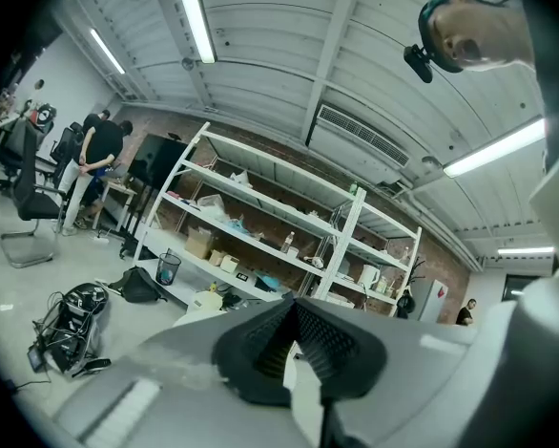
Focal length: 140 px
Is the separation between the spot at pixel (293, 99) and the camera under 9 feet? Yes.
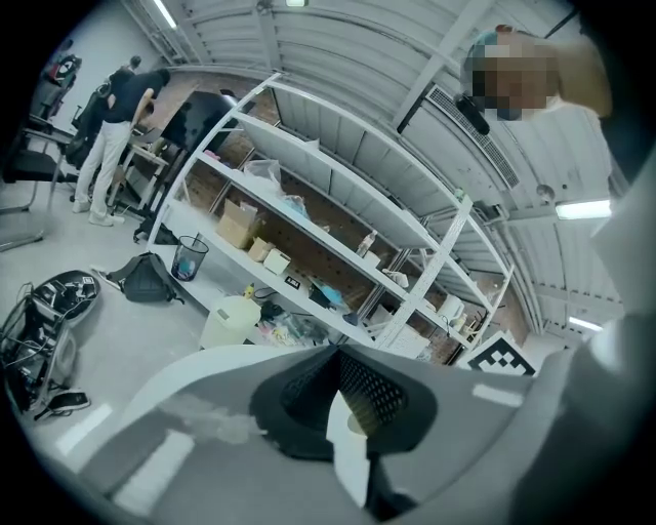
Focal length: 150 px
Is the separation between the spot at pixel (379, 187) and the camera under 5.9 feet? Yes.
